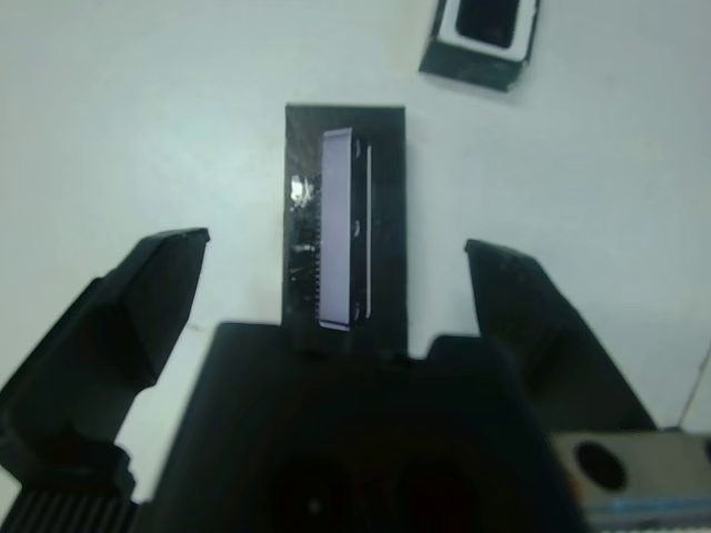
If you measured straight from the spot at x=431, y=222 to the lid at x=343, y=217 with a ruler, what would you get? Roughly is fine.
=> Roughly 5 cm
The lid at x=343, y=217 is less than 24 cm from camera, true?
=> Yes
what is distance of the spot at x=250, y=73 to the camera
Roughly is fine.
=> Roughly 18 cm
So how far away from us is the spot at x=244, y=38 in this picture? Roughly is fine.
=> Roughly 18 cm
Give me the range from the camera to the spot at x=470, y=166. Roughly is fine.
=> Roughly 18 cm
